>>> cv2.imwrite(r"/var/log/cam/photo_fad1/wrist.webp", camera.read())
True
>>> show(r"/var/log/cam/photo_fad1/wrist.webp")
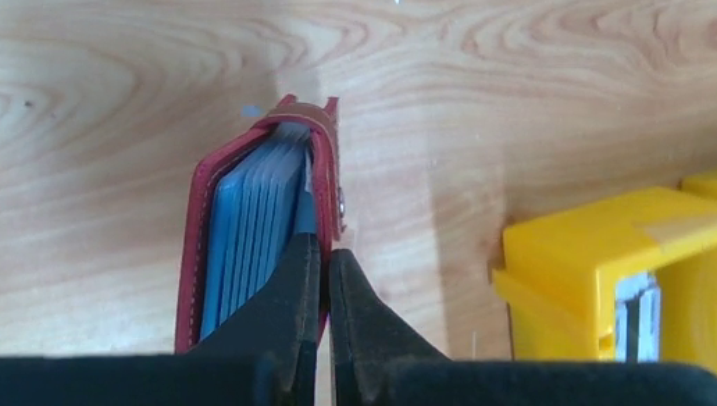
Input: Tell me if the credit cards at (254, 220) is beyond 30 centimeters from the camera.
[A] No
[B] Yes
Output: A
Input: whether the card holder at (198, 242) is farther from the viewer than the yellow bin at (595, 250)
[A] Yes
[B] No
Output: B
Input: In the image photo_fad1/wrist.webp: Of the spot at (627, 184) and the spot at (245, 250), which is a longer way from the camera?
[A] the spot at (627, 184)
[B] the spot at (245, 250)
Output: A
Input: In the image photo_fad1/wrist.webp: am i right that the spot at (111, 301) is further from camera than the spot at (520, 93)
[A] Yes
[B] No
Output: B
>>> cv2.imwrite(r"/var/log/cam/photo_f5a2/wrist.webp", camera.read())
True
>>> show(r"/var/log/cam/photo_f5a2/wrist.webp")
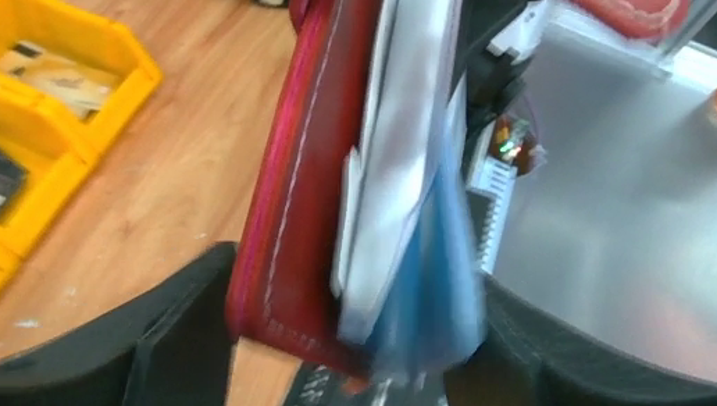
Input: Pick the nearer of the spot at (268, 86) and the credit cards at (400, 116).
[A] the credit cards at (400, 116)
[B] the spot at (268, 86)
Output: A
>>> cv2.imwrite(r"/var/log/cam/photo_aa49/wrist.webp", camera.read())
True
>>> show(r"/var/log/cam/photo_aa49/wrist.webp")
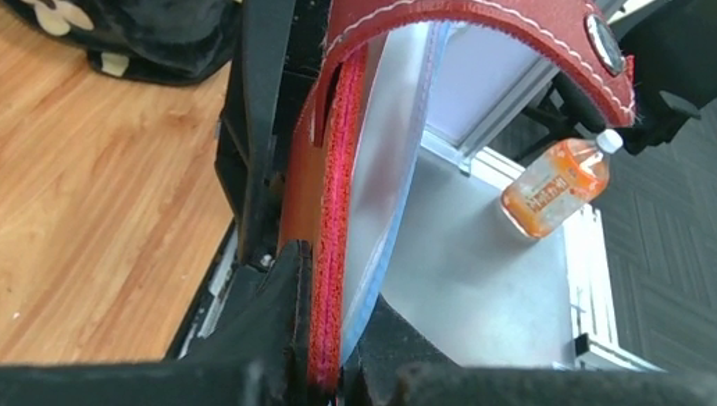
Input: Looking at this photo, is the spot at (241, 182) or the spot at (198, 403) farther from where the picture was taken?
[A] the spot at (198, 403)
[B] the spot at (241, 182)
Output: B
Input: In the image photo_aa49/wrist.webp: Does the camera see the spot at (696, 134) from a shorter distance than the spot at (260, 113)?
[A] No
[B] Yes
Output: A
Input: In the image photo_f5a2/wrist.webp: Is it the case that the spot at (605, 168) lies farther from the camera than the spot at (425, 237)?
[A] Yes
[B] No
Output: A
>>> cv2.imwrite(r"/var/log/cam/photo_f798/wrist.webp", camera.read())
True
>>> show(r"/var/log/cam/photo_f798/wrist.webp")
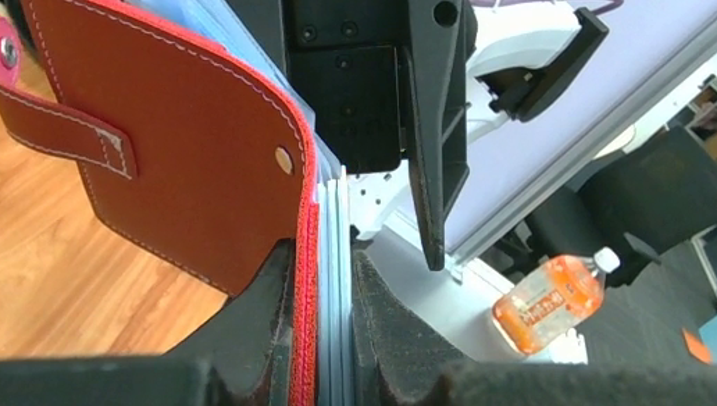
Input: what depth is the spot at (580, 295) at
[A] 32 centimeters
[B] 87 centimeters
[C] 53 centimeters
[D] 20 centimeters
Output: B
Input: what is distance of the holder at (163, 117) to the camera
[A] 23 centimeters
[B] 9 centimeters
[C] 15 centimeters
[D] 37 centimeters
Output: C
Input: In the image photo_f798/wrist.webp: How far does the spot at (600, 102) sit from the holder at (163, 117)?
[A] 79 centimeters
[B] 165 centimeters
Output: A
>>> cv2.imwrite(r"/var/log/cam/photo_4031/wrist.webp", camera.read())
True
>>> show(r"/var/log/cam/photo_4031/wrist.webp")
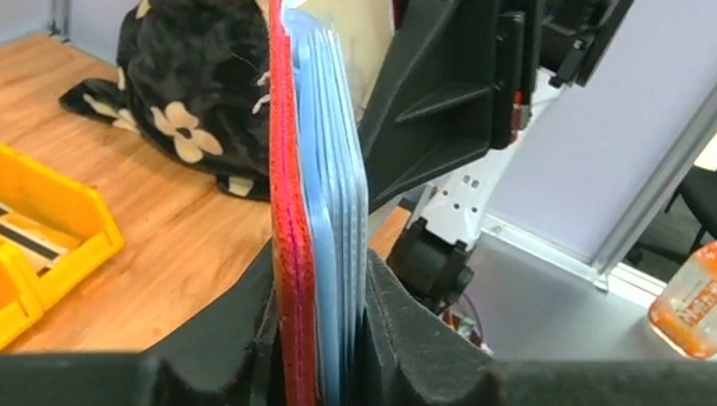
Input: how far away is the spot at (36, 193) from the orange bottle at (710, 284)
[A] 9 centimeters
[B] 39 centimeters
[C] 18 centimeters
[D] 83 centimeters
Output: D
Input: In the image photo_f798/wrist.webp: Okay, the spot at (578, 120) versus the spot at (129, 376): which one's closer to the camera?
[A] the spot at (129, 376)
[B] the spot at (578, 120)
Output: A
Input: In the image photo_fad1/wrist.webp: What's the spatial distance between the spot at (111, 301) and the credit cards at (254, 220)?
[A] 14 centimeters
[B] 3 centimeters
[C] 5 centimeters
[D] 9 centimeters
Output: A
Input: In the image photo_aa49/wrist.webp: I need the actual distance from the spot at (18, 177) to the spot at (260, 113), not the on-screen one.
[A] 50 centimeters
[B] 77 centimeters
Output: A
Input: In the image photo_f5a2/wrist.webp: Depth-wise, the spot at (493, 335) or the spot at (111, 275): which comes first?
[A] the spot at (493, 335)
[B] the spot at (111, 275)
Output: A
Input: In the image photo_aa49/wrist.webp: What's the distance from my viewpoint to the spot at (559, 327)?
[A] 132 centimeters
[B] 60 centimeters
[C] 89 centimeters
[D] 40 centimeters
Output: C
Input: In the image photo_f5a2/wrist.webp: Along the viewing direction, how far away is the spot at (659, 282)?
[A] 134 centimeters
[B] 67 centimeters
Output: B
